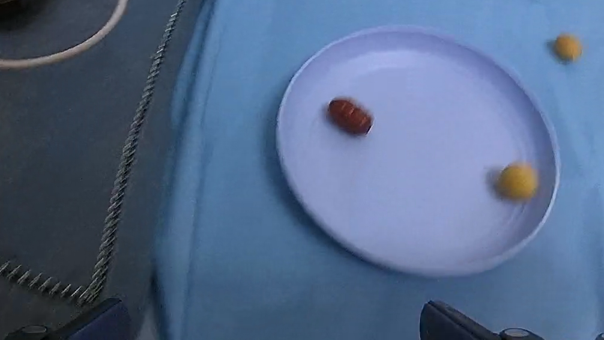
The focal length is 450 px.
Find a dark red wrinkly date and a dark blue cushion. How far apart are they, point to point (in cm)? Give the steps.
Dark red wrinkly date: pixel (350, 116), depth ≈ 29.9 cm
Dark blue cushion: pixel (21, 131), depth ≈ 18.4 cm
Difference across the image ≈ 17.1 cm
Depth difference = 29.9 - 18.4 = 11.5 cm
Straight-line distance = sqrt(difference across the image^2 + depth difference^2) = sqrt(17.1^2 + 11.5^2) = 20.6 cm
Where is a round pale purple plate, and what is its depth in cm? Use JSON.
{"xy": [418, 251], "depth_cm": 27.1}
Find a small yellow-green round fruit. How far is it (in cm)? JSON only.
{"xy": [517, 182], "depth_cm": 26.9}
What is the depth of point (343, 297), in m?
0.264
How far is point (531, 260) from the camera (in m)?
0.264
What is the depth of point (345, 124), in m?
0.302
